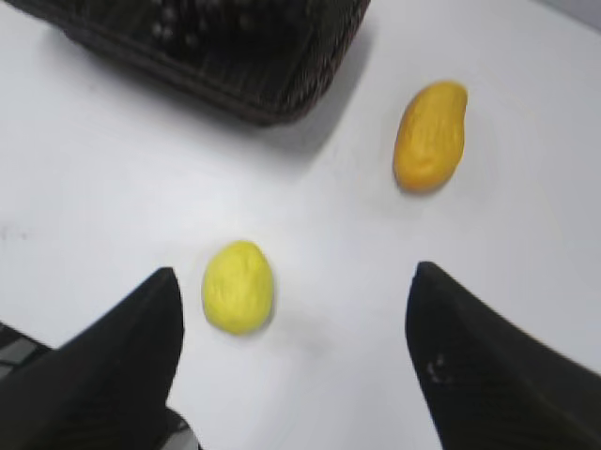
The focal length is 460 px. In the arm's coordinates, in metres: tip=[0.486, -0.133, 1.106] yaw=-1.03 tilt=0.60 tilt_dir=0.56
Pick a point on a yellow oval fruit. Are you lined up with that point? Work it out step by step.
Yellow oval fruit: pixel (237, 286)
Where the gripper would land if it went straight down: (296, 292)
Error right in the picture: about -0.050 m
Error up in the picture: about 0.007 m
Picture right, in the arm's axes = (cos(yaw), sin(yaw)) = (cos(-1.03), sin(-1.03)) = (0.515, -0.857)
Picture up, in the arm's axes = (-sin(yaw), cos(yaw)) = (0.857, 0.515)
Move = error right * picture right + error up * picture up = -0.050 * (0.515, -0.857) + 0.007 * (0.857, 0.515) = (-0.020, 0.046) m
New position = tip + move = (0.486, -0.133) + (-0.020, 0.046) = (0.466, -0.087) m
Length of the move = sqrt((-0.020)^2 + 0.046^2) = 0.050 m
Lined up (within 0.02 m)? 0.050 >= 0.02, so no
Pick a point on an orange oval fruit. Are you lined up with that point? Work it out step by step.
Orange oval fruit: pixel (431, 136)
Where the gripper would land if it went straight down: (296, 292)
Error right in the picture: about 0.125 m
Error up in the picture: about 0.141 m
Picture right, in the arm's axes = (cos(yaw), sin(yaw)) = (cos(-1.03), sin(-1.03)) = (0.515, -0.857)
Picture up, in the arm's axes = (-sin(yaw), cos(yaw)) = (0.857, 0.515)
Move = error right * picture right + error up * picture up = 0.125 * (0.515, -0.857) + 0.141 * (0.857, 0.515) = (0.185, -0.035) m
New position = tip + move = (0.486, -0.133) + (0.185, -0.035) = (0.671, -0.168) m
Length of the move = sqrt(0.185^2 + (-0.035)^2) = 0.188 m
Lined up (within 0.02 m)? 0.188 >= 0.02, so no
